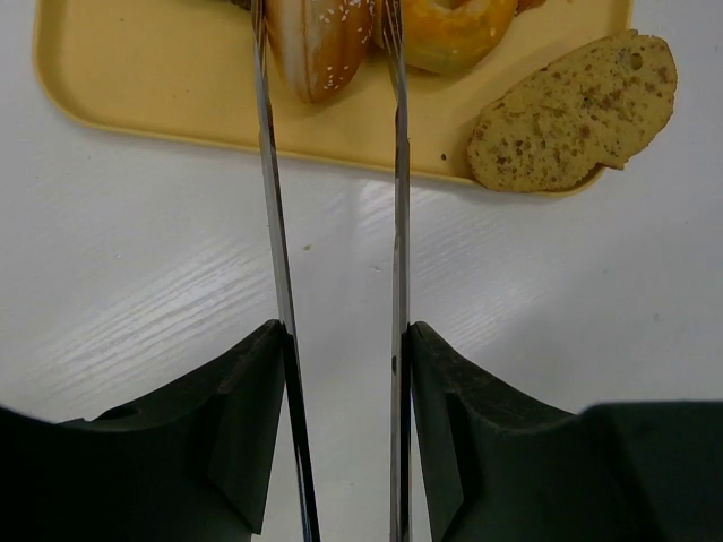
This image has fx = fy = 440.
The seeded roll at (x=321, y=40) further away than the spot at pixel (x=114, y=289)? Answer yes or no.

no

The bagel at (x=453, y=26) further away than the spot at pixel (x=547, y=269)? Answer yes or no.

no

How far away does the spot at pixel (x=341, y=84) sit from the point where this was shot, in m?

0.209 metres

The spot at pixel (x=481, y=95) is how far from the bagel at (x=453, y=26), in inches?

1.9 inches

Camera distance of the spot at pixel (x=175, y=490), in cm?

6.4 centimetres

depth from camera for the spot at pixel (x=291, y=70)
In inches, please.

7.8 inches

